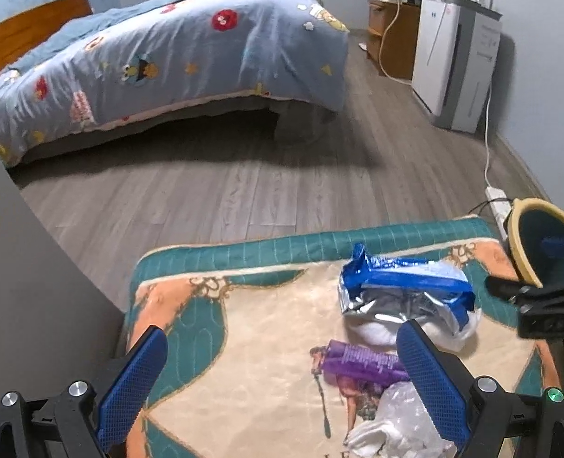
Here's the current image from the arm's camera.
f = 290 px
Figure out whether the white appliance at pixel (456, 75) or the purple bottle at pixel (357, 359) is nearer the camera.

the purple bottle

Range to the bed at pixel (171, 65)?

73.6 cm

Is the surface at (296, 380) nearer than 20 cm to the camera or not? Write 1 for yes and 0 for no.

0

How far apart are the white appliance at pixel (456, 75) and the bed at pixel (171, 65) in real space, point to point?

104.0 cm

the depth at the surface at (295, 14)?

63.0 cm

Tell me which of the surface at (454, 377) and the surface at (332, 33) is more distant from the lens.

the surface at (332, 33)

